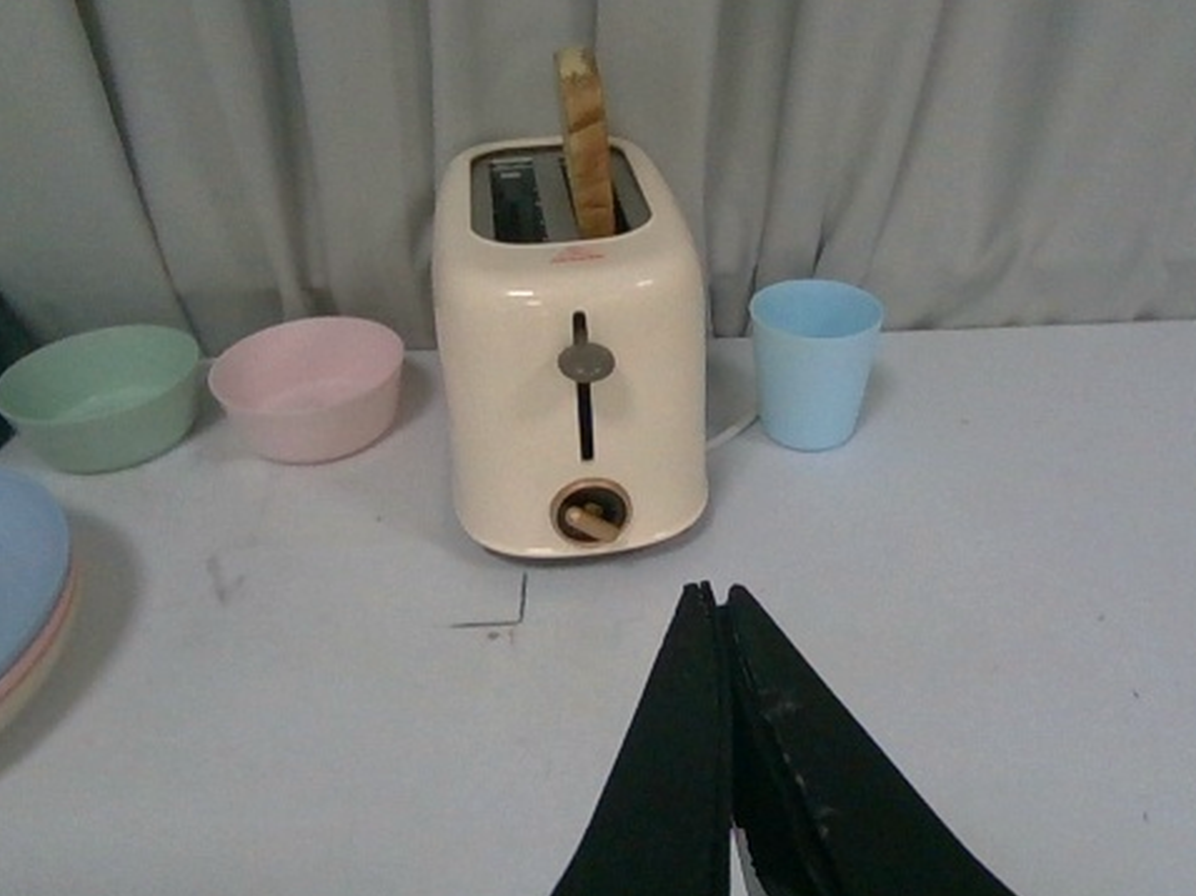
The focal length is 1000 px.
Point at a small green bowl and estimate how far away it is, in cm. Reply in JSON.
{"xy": [106, 419], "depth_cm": 57.1}
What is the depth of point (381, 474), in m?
0.586
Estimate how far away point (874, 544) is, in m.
0.526
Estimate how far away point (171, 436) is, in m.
0.609
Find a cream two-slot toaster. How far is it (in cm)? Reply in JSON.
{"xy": [569, 336], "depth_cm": 44.3}
